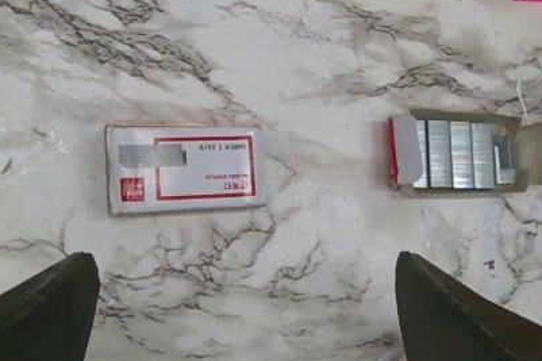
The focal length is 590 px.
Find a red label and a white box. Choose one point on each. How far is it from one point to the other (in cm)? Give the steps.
Red label: at (130, 184), depth ~ 24.5 cm
White box: at (181, 168), depth ~ 25.2 cm
Difference across the image ~ 2.2 cm
Depth difference = 25.2 - 24.5 = 0.7 cm
Straight-line distance = sqrt(difference across the image**2 + depth difference**2) = sqrt(2.2**2 + 0.7**2) = 2.3 cm
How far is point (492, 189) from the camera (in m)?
0.307
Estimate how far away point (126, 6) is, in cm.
26.7
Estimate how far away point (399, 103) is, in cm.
30.1
